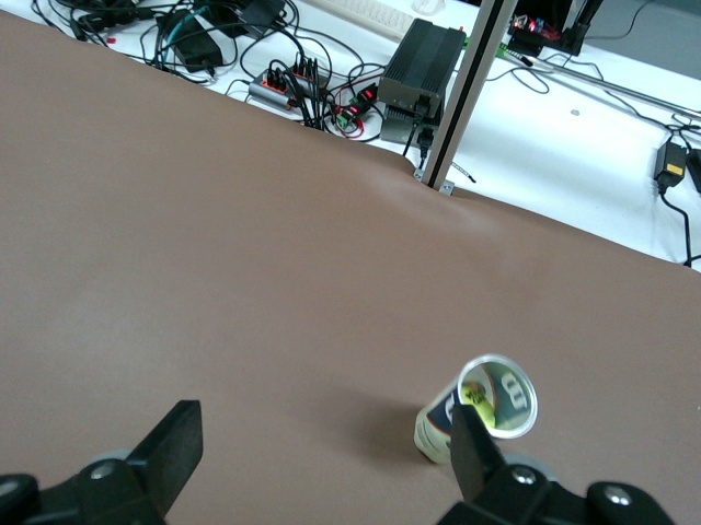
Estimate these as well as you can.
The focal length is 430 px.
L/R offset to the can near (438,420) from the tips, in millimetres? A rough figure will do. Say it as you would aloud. Right: one hundred two millimetres
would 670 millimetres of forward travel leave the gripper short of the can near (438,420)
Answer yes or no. No
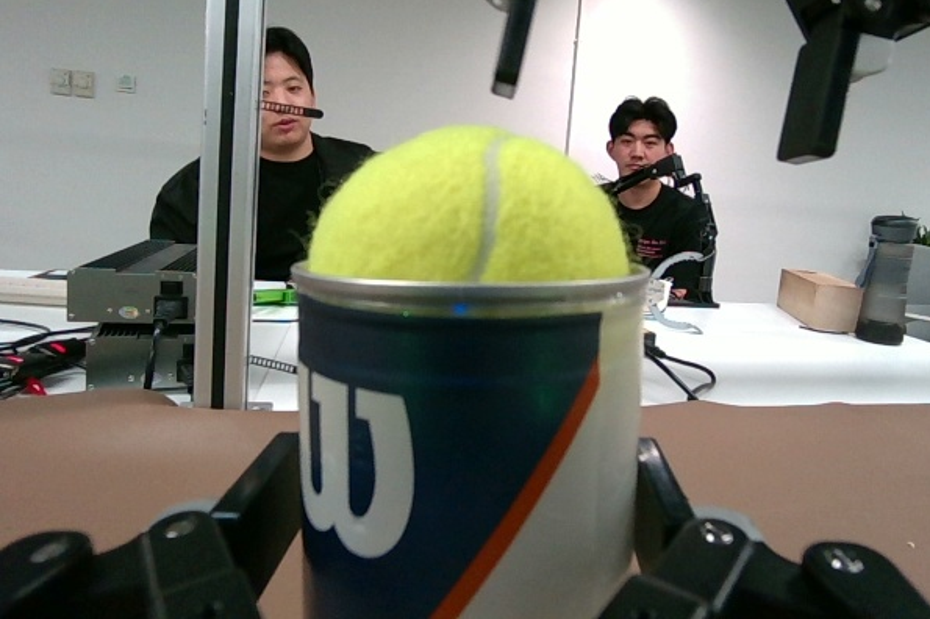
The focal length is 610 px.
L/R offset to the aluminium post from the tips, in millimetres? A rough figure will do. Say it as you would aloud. Left: two hundred nine millimetres
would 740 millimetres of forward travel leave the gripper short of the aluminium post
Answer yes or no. No
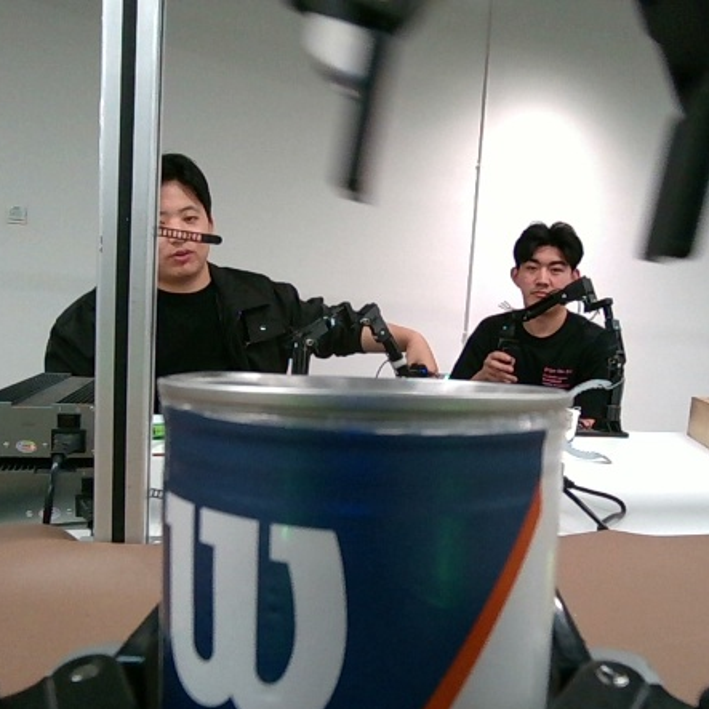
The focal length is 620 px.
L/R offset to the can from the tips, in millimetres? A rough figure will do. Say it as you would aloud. Right: six millimetres
